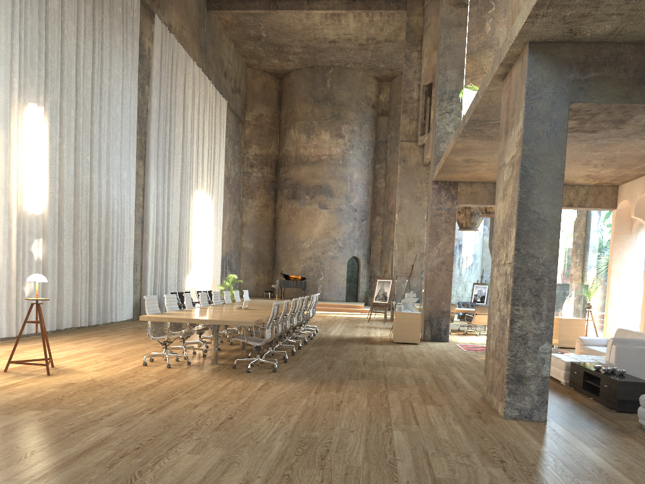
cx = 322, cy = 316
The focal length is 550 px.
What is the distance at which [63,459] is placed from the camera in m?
3.99

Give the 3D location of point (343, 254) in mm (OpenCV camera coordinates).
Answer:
(1037, -3044, 27202)

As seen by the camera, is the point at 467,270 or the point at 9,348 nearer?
the point at 9,348

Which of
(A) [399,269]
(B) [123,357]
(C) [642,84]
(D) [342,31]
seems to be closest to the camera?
(C) [642,84]

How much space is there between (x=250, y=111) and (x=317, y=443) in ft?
83.5

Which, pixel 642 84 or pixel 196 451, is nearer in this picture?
pixel 196 451

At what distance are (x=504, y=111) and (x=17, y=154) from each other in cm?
838

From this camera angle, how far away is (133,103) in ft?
47.8

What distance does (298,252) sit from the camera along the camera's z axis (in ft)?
89.5

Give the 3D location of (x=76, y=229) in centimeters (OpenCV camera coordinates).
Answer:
(-538, -192, 1212)

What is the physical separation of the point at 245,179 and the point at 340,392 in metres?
22.4

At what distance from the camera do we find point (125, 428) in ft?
15.9

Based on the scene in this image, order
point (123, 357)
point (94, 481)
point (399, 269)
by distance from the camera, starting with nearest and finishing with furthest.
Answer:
point (94, 481)
point (123, 357)
point (399, 269)

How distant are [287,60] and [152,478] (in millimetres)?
25873

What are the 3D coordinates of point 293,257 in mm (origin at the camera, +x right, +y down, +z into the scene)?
(-1421, -2946, 27447)

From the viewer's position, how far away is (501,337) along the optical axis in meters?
6.10

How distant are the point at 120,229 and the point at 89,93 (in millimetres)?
3300

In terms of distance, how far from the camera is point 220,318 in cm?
786

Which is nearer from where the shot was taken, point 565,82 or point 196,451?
point 196,451

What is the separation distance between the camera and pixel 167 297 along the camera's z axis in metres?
9.02

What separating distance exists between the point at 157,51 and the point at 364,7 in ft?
27.3

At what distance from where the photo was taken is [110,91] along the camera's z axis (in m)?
13.3

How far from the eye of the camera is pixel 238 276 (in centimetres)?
2740
